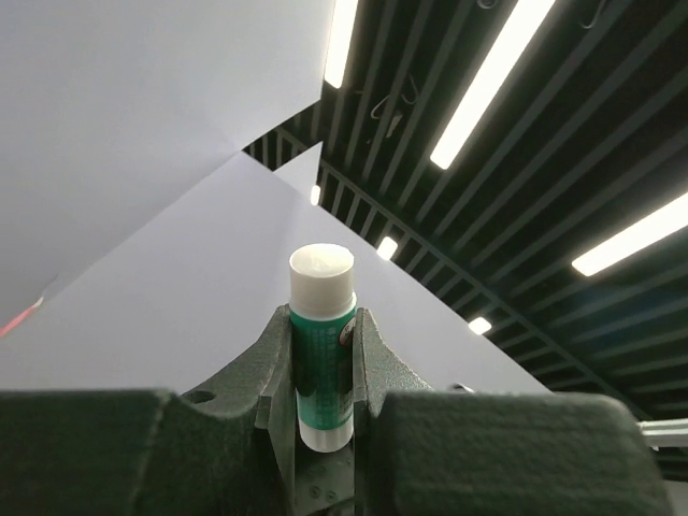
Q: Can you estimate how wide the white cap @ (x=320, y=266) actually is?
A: The true width of the white cap @ (x=320, y=266) is 1.7 cm.
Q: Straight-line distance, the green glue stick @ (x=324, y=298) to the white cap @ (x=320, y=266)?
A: The straight-line distance between the green glue stick @ (x=324, y=298) and the white cap @ (x=320, y=266) is 0.9 cm.
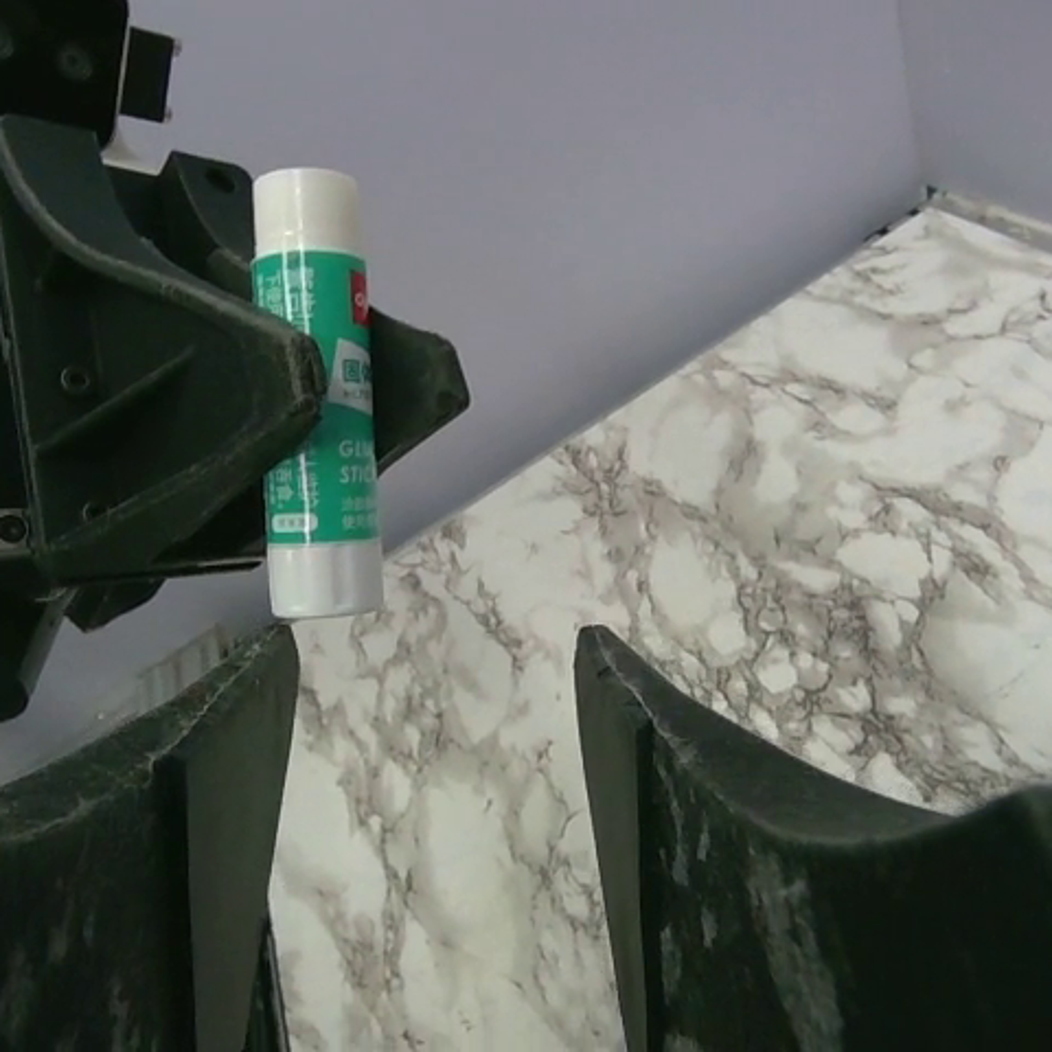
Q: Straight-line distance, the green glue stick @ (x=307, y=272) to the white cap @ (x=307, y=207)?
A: The straight-line distance between the green glue stick @ (x=307, y=272) and the white cap @ (x=307, y=207) is 1.1 cm.
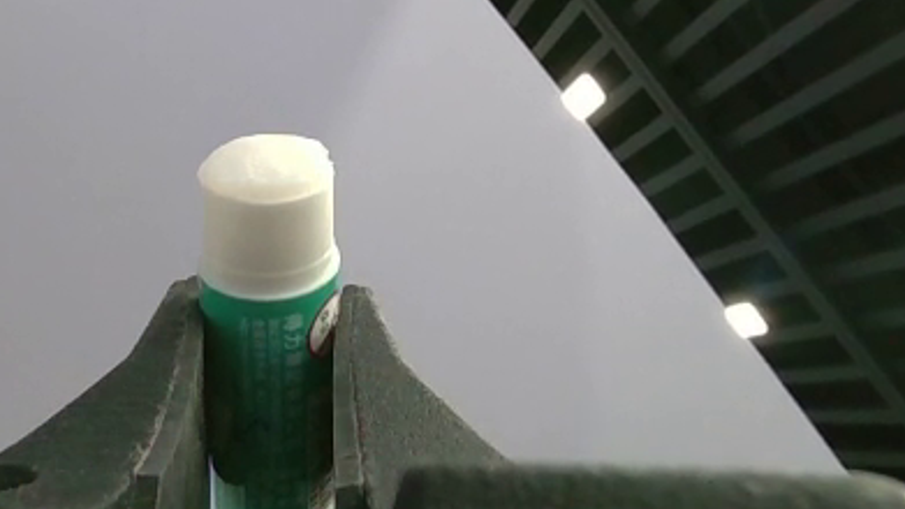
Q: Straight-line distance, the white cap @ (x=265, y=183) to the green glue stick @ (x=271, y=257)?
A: The straight-line distance between the white cap @ (x=265, y=183) and the green glue stick @ (x=271, y=257) is 1.0 cm.
